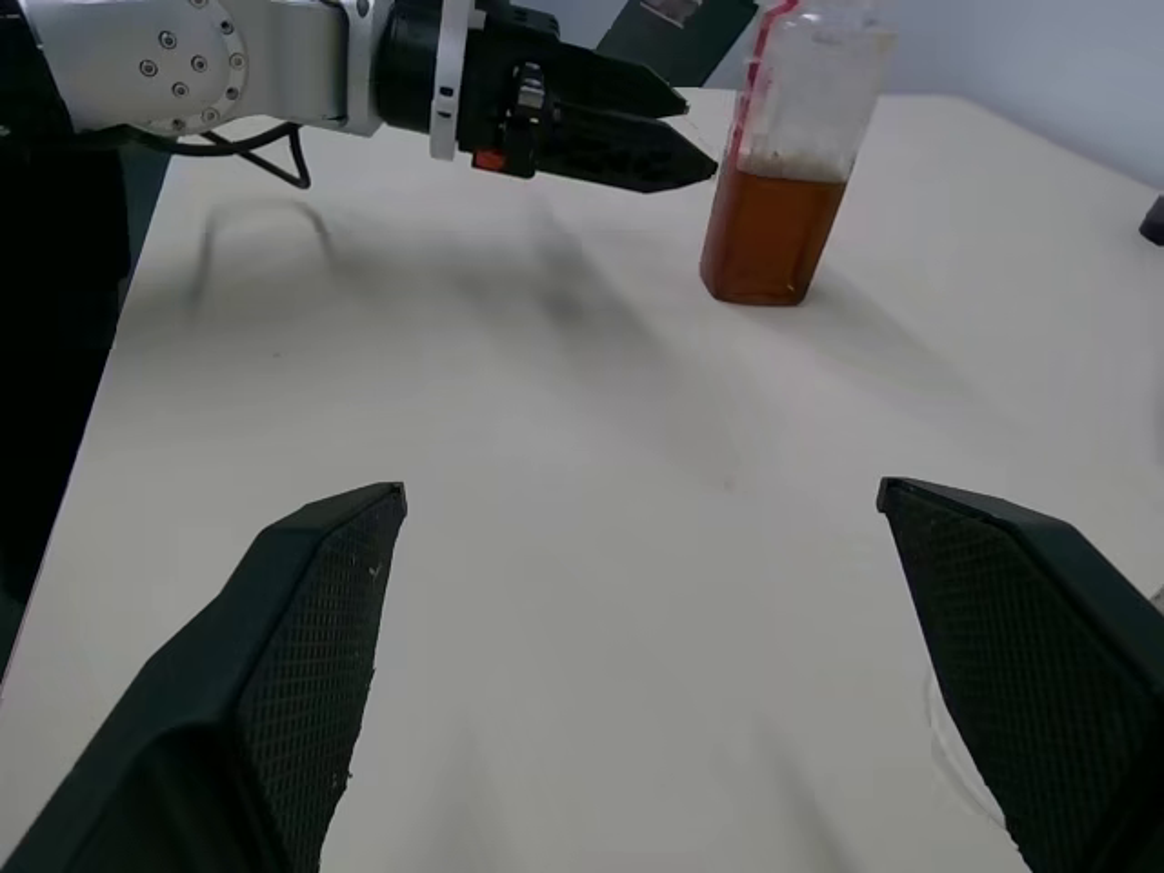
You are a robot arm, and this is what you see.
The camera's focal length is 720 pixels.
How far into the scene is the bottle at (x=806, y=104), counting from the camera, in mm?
316 mm

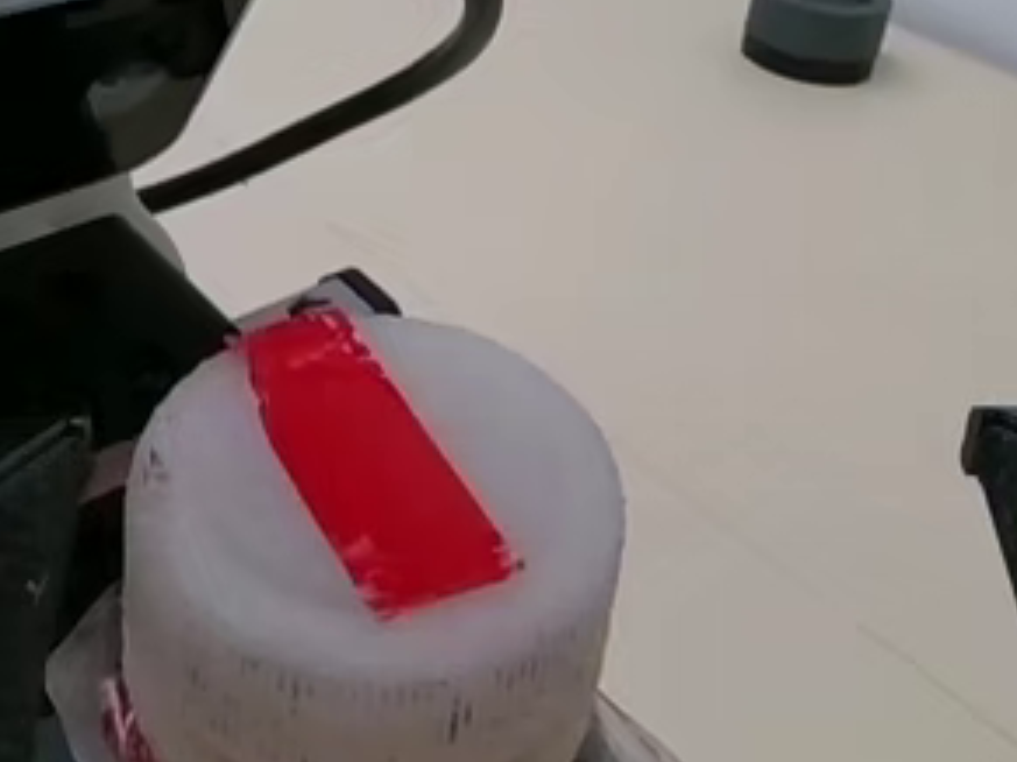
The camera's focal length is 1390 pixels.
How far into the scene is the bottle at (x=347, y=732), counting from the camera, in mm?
98 mm

